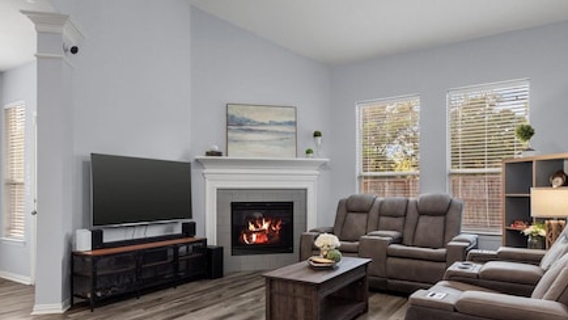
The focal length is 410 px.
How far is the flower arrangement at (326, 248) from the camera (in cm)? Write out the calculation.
Endpoints: (328, 233), (328, 261)
Actual span ≈ 23.7 cm
Apparent span = 261 - 233 = 28 px
Depth = focal length * actual span / apparent span = 410 * 23.7 / 28 = 347.0 cm
